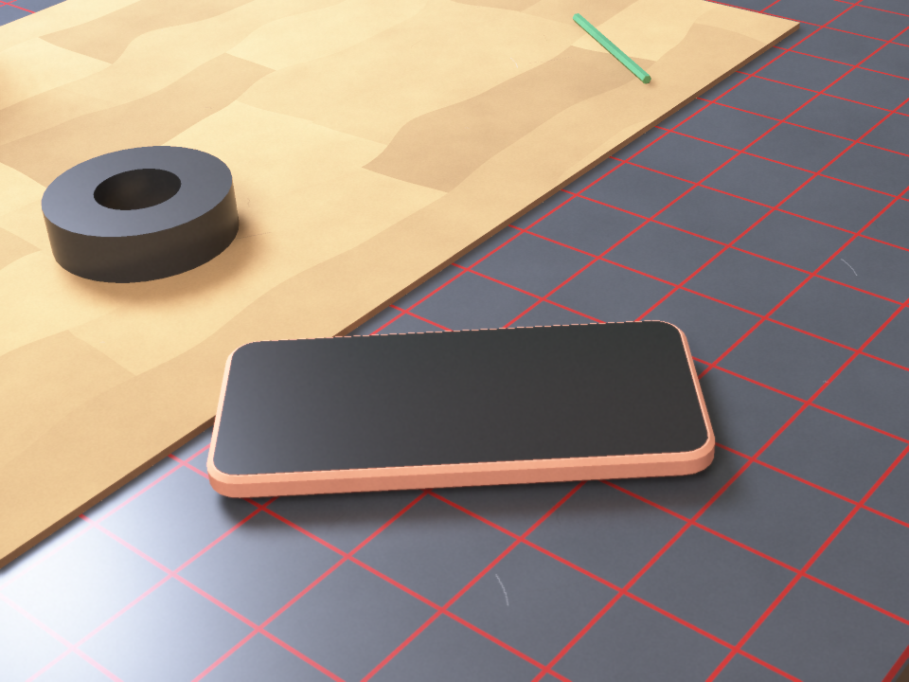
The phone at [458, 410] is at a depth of 415 millimetres.
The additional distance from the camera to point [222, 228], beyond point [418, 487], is 114 millimetres.
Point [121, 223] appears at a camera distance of 496 millimetres.
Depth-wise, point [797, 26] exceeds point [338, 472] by 270 millimetres.
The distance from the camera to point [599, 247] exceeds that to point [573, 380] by 85 millimetres.
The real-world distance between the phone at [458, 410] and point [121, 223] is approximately 157 millimetres.
